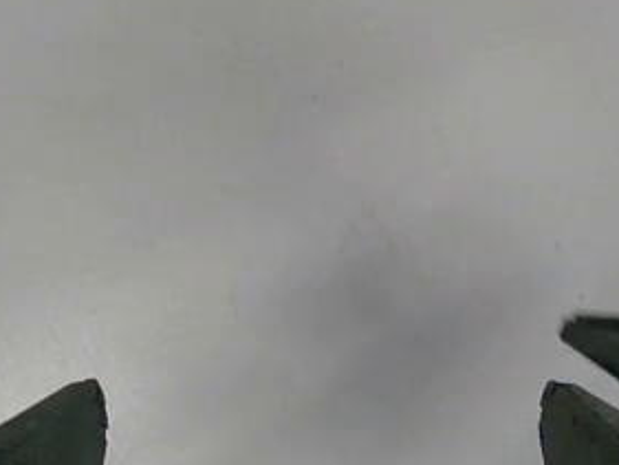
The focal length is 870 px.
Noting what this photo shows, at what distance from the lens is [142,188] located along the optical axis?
39.1cm

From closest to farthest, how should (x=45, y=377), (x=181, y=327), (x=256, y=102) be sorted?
(x=45, y=377) → (x=181, y=327) → (x=256, y=102)

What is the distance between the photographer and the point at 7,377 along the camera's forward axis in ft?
1.123

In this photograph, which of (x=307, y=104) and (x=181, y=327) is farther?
(x=307, y=104)

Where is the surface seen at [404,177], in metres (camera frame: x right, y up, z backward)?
(0.051, 0.029, -0.464)

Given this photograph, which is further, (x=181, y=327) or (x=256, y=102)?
(x=256, y=102)

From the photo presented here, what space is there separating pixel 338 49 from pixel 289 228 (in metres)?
0.106

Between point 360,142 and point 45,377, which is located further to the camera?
point 360,142

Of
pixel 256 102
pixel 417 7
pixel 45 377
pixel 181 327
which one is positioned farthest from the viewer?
pixel 417 7

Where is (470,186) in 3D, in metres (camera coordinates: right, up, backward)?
(0.090, 0.025, -0.486)

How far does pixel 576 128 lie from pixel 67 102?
0.312 m

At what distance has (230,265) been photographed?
40.2 cm

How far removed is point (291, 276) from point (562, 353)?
0.176 metres

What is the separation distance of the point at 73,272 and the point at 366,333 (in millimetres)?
146

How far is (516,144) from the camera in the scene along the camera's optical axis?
511mm

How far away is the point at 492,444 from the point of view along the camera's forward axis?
448mm

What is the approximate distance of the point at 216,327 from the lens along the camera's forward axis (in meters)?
0.391

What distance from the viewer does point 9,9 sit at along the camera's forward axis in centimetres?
38.3

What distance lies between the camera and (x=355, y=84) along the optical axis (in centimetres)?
46.4

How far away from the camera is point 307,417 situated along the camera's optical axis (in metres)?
0.401

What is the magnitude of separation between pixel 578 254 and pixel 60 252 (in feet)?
0.996

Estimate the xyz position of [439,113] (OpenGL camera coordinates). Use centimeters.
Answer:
(7.3, 6.5, -48.8)

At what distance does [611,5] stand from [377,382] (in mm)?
325
